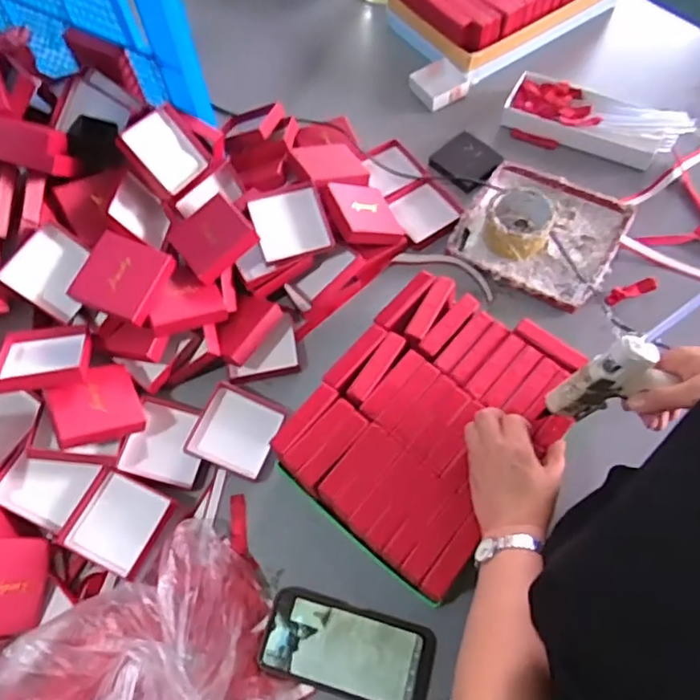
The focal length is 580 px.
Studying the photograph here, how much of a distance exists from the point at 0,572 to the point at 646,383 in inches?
25.33

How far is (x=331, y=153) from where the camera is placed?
0.865 metres

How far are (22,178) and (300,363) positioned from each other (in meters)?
0.413

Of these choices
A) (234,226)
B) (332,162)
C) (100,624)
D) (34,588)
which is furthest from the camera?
(332,162)

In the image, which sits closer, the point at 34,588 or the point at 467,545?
the point at 467,545

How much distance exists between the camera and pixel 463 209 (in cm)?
83.8

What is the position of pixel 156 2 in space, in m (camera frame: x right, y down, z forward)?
(-0.220, -0.396, 0.664)

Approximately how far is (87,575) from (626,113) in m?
0.970

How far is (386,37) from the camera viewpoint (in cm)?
107.9

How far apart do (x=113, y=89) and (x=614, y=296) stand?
0.722 meters

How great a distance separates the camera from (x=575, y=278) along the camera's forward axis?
2.588ft

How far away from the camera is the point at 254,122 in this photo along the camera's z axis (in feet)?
2.955

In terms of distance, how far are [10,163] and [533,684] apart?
0.761 meters

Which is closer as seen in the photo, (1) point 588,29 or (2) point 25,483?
(2) point 25,483

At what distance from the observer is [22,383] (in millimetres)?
627

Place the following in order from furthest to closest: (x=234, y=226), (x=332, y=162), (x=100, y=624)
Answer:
(x=332, y=162)
(x=234, y=226)
(x=100, y=624)

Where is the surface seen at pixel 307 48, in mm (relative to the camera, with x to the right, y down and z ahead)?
(-78, -560, 1081)

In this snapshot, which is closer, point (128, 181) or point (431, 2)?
point (128, 181)

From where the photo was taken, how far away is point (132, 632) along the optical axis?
0.545 m

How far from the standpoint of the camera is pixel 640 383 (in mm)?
529

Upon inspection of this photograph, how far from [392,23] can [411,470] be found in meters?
0.856

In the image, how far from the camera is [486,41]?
93.5 cm

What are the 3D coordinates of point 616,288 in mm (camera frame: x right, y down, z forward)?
(359, -83, 785)
